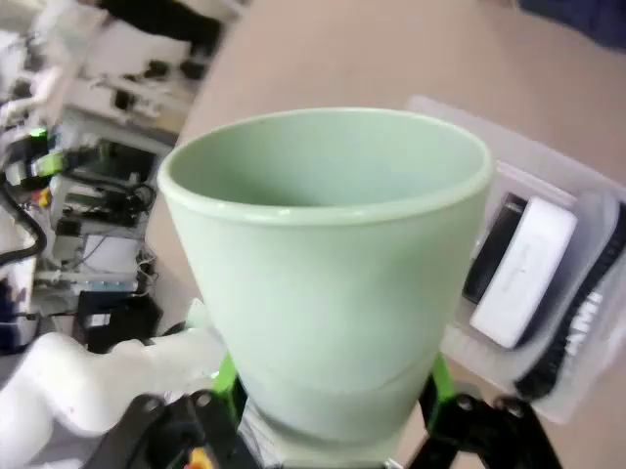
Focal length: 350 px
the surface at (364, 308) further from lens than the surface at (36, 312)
No.
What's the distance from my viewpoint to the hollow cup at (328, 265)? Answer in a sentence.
The depth is 6.7 cm.
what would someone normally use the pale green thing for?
it's normally used for holding a drink.
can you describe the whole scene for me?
a pale green cup fills the middle of the view, between black gripper fingers with bright green parts. to the right is a clear container with a white block-like item and some black things in it, on a beige surface. the left side shows a blurry, cluttered workspace with cables and equipment, plus a white rounded object near the bottom corner.
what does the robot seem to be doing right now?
it seems to be gripping an item of drinkware and holding it up in front of the camera.
